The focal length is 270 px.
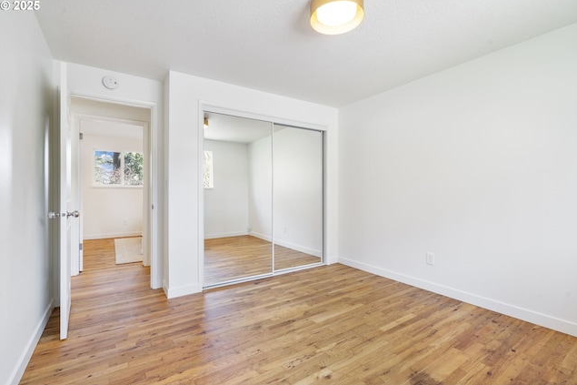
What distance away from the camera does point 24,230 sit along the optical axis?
177cm

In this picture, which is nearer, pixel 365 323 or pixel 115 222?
pixel 365 323

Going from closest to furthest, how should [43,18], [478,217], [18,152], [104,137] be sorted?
[18,152], [43,18], [478,217], [104,137]

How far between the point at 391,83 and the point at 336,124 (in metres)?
1.14

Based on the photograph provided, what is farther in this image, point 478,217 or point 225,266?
point 225,266

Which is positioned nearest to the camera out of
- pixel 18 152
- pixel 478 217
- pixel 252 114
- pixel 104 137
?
pixel 18 152

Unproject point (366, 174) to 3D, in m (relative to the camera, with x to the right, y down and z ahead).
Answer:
(1.10, -0.26, 3.76)

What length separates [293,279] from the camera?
343 centimetres

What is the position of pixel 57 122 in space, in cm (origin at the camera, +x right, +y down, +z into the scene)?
(-226, -69, 263)

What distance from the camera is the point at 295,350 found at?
190 centimetres

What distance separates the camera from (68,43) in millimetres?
2328

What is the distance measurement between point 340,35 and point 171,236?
2.52 metres

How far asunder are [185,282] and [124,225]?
4529 mm

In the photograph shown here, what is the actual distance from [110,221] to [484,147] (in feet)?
23.7

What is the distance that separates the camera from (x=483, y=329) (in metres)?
2.19

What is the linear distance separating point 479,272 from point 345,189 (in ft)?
6.42

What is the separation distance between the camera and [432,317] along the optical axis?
2.41 meters

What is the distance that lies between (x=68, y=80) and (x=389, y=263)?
13.5 ft

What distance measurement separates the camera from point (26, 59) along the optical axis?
181 cm

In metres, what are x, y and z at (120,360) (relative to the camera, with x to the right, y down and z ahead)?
(-1.12, 1.12, 1.80)

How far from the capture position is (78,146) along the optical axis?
12.6ft

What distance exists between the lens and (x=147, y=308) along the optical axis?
8.56 ft

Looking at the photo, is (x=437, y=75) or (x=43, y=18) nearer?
(x=43, y=18)
